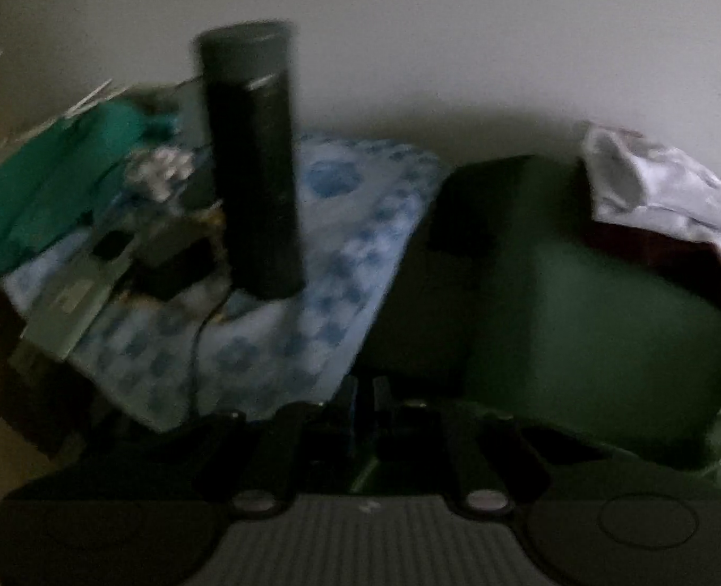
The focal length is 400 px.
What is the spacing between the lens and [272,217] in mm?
247

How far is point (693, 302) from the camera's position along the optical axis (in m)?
0.308

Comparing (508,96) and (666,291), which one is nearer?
(666,291)

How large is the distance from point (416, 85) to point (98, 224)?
1.420ft

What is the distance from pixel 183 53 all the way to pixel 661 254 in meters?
0.722

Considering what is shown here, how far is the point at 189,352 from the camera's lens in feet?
0.869

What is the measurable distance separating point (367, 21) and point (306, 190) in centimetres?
26.3

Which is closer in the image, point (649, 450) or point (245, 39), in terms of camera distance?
point (245, 39)

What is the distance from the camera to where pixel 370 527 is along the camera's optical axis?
0.177 feet

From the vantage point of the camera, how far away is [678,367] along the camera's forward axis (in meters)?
0.255

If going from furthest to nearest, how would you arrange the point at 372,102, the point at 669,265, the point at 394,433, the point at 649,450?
the point at 372,102 → the point at 669,265 → the point at 649,450 → the point at 394,433

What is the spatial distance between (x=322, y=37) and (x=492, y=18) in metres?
0.232

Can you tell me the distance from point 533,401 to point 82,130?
0.566 meters

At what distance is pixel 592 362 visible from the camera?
0.856ft

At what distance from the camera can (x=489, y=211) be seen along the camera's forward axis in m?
0.505

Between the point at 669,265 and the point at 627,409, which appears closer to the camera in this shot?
the point at 627,409

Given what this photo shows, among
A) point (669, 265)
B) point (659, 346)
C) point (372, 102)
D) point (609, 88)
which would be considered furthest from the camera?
point (372, 102)

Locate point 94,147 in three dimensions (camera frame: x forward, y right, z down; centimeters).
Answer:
(35.9, -30.9, -16.6)

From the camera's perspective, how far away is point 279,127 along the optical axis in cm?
21.2

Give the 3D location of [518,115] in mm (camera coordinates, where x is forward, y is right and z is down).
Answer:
(467, 211, -240)

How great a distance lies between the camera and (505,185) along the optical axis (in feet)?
1.628

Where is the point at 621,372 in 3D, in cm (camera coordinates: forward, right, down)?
(25.4, 20.1, 6.2)

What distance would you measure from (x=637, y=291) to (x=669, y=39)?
34.4cm
